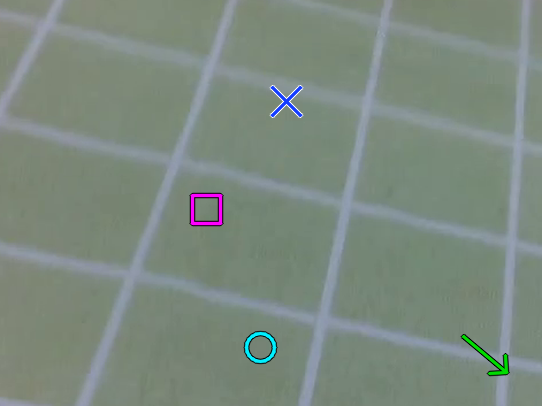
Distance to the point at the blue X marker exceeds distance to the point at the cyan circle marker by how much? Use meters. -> 0.057
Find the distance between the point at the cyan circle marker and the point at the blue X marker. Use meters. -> 0.086
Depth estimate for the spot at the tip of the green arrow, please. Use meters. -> 0.249
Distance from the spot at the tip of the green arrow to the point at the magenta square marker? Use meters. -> 0.087
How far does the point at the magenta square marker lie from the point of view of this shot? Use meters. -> 0.272
